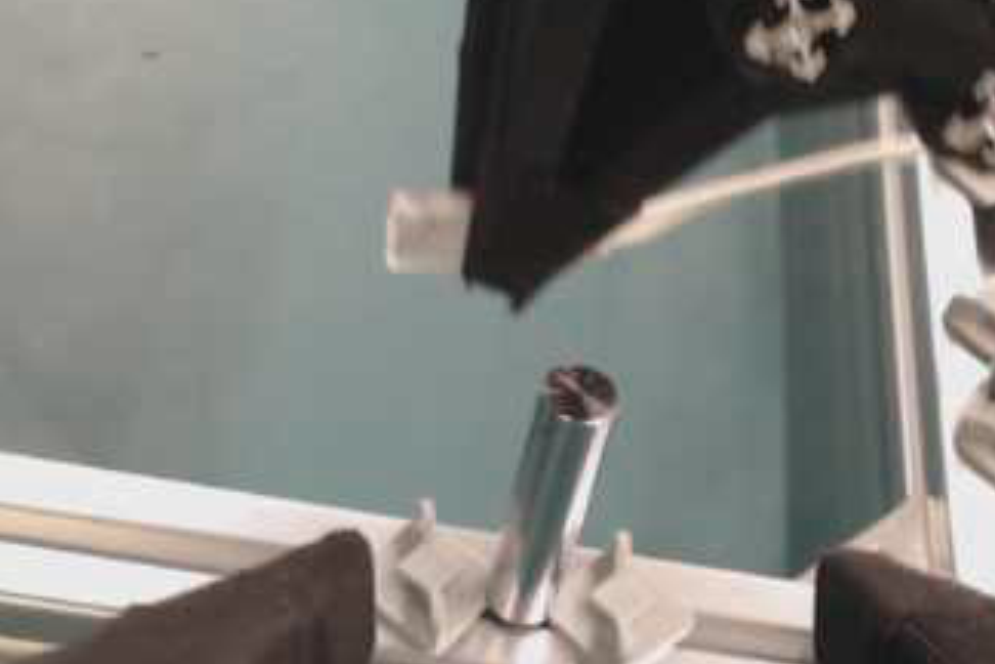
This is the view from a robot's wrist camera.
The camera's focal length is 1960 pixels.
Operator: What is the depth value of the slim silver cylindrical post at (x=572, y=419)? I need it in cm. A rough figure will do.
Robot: 28 cm.
